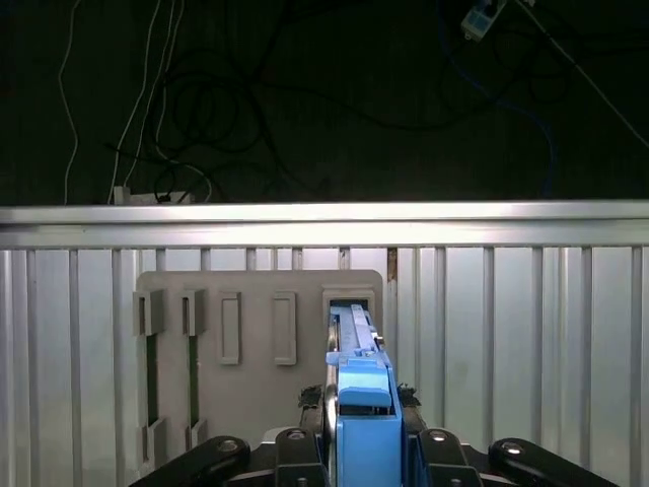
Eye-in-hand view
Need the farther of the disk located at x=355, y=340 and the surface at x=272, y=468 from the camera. disk located at x=355, y=340
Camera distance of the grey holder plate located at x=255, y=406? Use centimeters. 33.6
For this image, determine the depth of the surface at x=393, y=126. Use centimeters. 115.3
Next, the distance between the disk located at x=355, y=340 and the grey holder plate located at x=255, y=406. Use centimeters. 18.7
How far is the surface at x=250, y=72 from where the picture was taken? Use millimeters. 1176
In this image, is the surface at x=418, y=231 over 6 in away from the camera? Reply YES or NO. YES.
